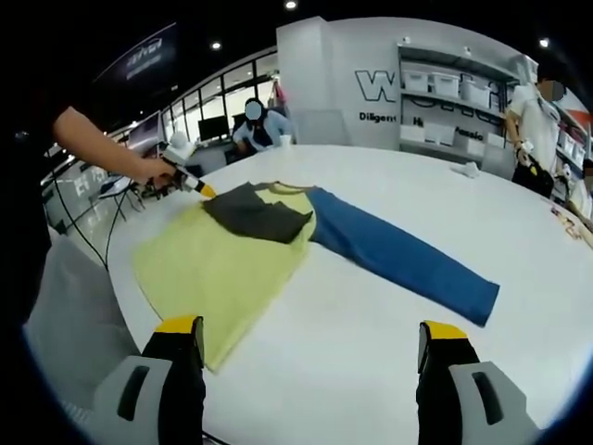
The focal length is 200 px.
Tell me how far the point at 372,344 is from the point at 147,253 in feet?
1.44

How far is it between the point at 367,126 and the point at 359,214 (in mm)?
2481

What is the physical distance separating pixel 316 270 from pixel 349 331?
100 mm

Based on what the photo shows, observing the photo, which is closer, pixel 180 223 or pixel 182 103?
pixel 180 223

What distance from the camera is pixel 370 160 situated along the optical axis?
28.80 inches

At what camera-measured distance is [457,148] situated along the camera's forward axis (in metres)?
1.50

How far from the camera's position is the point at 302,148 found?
104.7 centimetres

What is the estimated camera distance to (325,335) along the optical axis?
0.18 metres

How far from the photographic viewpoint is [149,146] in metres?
0.60

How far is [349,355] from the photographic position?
157 mm

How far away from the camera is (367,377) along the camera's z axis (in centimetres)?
13.5

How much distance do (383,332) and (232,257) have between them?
240 millimetres

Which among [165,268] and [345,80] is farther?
[345,80]

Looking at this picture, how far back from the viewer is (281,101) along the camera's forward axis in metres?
2.29

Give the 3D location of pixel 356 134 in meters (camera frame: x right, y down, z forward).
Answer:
(0.674, -1.346, 2.421)

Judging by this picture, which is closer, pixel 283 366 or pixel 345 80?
pixel 283 366

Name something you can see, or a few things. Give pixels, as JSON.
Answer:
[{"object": "shelves", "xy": [478, 94]}]

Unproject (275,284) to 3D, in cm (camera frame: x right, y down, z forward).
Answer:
(-4.1, 6.6, 24.2)
